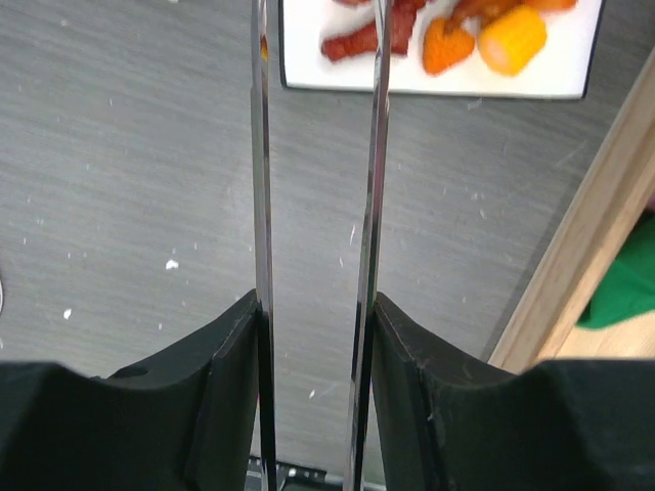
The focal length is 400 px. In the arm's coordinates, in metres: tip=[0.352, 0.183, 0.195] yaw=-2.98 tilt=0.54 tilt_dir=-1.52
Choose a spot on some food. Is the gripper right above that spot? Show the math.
Food: at (515, 38)
Going straight down, the gripper lands at: (304, 197)
Offset right in the image ≈ 0.130 m
Offset up in the image ≈ 0.108 m
Image right, in the arm's axes = (cos(yaw), sin(yaw)) = (cos(-2.98), sin(-2.98)) = (-0.987, -0.161)
Image up, in the arm's axes = (-sin(yaw), cos(yaw)) = (0.161, -0.987)
Move = offset right × image right + offset up × image up = 0.130 × (-0.987, -0.161) + 0.108 × (0.161, -0.987) = (-0.111, -0.128) m
Target = tip + move = (0.352, 0.183) + (-0.111, -0.128) = (0.241, 0.055) m
Length of the move = √((-0.111)² + (-0.128)²) = 0.169 m
Lined up (within 0.02 m)? 0.169 ≥ 0.02, so no
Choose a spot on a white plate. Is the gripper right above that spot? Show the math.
White plate: at (556, 76)
Going straight down, the gripper lands at: (304, 197)
Offset right in the image ≈ 0.174 m
Offset up in the image ≈ 0.089 m
Image right, in the arm's axes = (cos(yaw), sin(yaw)) = (cos(-2.98), sin(-2.98)) = (-0.987, -0.161)
Image up, in the arm's axes = (-sin(yaw), cos(yaw)) = (0.161, -0.987)
Move = offset right × image right + offset up × image up = 0.174 × (-0.987, -0.161) + 0.089 × (0.161, -0.987) = (-0.157, -0.116) m
Target = tip + move = (0.352, 0.183) + (-0.157, -0.116) = (0.195, 0.067) m
Length of the move = √((-0.157)² + (-0.116)²) = 0.195 m
Lined up (within 0.02 m)? 0.195 ≥ 0.02, so no
